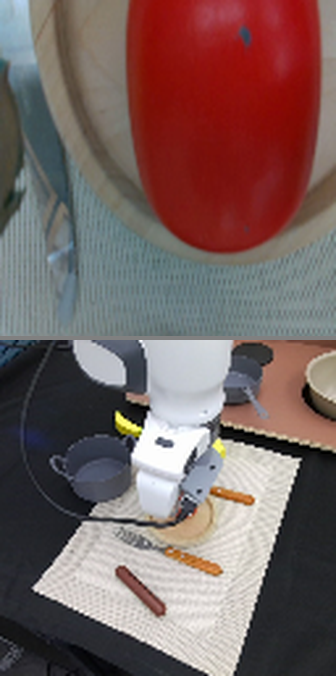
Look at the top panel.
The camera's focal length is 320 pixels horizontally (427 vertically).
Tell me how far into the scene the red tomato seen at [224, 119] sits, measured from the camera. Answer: about 7.8 cm
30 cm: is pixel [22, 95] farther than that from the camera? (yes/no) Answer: no
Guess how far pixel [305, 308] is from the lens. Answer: about 18.3 cm
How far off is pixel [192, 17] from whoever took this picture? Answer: about 7.3 cm
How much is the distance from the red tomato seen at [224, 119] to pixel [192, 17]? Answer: about 1.9 cm
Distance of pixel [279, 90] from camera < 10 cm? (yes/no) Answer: yes
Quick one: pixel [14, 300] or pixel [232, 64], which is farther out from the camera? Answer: pixel [14, 300]
